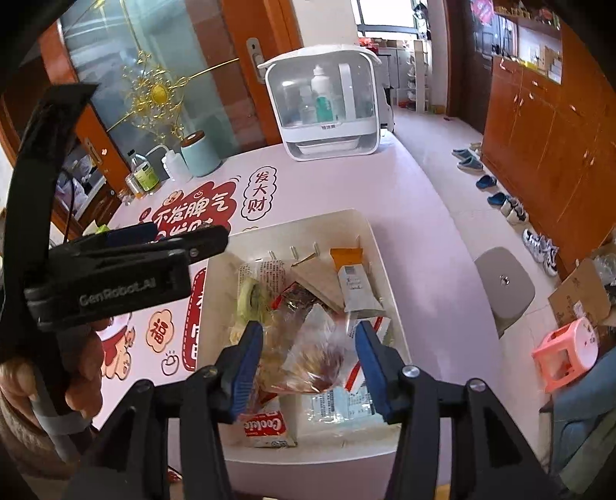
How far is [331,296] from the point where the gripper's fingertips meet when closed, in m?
0.201

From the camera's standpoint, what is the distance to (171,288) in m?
0.084

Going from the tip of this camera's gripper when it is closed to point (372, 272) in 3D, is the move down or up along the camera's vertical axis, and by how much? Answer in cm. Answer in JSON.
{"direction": "up", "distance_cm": 2.6}

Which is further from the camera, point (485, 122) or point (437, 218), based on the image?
point (485, 122)

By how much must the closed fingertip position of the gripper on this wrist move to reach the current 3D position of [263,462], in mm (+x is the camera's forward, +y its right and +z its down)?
(38, -45, 158)

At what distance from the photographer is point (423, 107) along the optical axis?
2.264 m

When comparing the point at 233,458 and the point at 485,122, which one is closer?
the point at 233,458

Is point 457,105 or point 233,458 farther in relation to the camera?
point 457,105

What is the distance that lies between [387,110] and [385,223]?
34.7 cm

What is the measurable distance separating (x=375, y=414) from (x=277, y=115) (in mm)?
610

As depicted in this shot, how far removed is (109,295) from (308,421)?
0.897 feet

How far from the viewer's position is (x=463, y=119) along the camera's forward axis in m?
2.102

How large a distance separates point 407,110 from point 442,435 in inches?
130.41

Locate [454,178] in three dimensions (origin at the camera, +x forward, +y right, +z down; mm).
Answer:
(1499, 1147, -676)

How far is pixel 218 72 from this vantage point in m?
0.506

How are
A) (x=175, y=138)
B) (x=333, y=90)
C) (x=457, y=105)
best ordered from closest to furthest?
(x=333, y=90), (x=175, y=138), (x=457, y=105)

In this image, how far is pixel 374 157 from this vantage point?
1.818 feet

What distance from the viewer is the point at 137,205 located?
718 mm

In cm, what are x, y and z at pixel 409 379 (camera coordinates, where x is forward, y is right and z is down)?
(7.1, 3.6, 4.1)

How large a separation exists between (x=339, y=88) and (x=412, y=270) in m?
0.439

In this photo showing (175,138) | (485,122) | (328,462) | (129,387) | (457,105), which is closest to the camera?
(328,462)

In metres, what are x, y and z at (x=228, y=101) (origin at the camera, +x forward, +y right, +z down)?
(0.602, -0.264, -0.534)

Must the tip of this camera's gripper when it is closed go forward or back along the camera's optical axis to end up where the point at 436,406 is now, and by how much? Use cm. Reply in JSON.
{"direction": "back", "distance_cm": 7.2}

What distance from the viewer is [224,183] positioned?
62.4 cm

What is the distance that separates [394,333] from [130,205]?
102.6 centimetres

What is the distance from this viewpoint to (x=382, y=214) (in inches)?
17.18

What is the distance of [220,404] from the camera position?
0.067m
